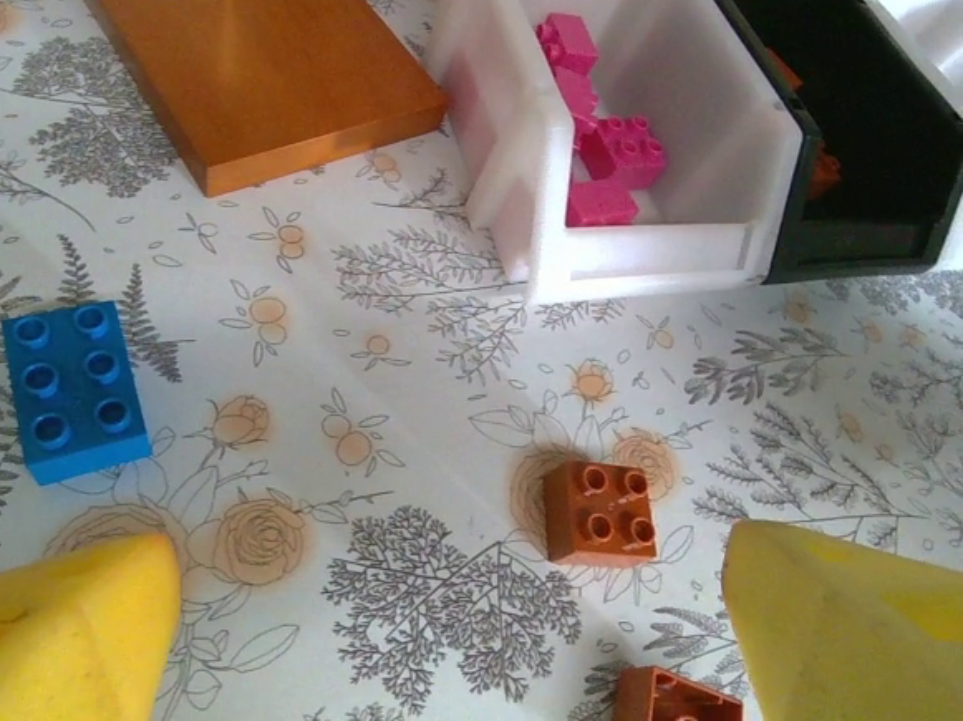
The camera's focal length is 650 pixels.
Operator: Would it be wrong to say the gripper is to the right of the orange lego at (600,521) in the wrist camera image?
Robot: yes
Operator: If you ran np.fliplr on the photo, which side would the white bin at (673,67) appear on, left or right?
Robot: left
